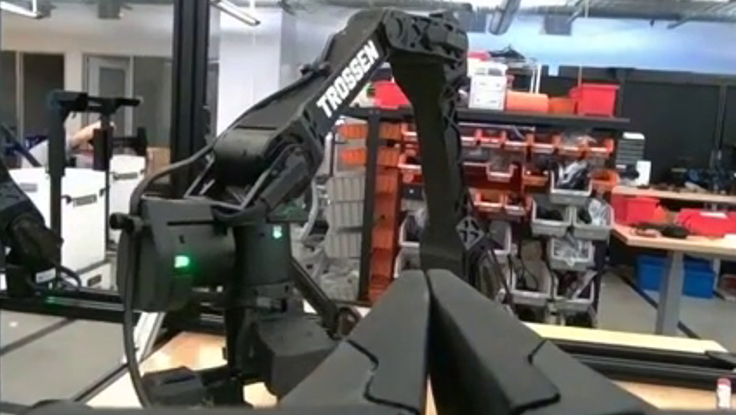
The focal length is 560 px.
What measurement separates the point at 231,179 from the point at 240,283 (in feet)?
0.27

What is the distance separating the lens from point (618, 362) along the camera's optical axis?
0.69 metres

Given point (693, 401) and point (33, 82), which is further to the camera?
point (33, 82)

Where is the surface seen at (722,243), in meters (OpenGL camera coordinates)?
(1.335, -0.136, -2.096)

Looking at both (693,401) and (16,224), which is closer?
(693,401)

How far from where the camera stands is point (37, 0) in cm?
449.6

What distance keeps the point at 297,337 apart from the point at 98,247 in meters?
3.40

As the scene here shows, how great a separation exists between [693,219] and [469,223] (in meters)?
1.97

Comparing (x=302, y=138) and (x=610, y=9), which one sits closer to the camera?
(x=302, y=138)

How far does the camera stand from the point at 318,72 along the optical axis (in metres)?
0.50

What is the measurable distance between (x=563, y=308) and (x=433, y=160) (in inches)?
70.38

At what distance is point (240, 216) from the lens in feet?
1.35

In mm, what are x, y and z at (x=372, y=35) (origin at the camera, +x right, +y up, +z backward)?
(4, 160, -520)

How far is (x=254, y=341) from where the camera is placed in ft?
1.40

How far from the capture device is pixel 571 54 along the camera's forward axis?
4.60 m

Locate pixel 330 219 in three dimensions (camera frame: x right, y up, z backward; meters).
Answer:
(-0.197, -0.062, -2.962)

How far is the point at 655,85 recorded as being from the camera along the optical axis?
4250 mm

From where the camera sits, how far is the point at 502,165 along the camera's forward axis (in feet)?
7.48

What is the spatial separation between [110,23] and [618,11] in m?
4.17

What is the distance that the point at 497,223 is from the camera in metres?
2.31

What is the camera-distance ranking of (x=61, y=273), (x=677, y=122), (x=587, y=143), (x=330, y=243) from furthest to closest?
(x=677, y=122), (x=330, y=243), (x=587, y=143), (x=61, y=273)

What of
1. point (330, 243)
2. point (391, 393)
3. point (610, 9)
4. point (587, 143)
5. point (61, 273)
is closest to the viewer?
point (391, 393)

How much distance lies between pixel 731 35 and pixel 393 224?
11.726 ft
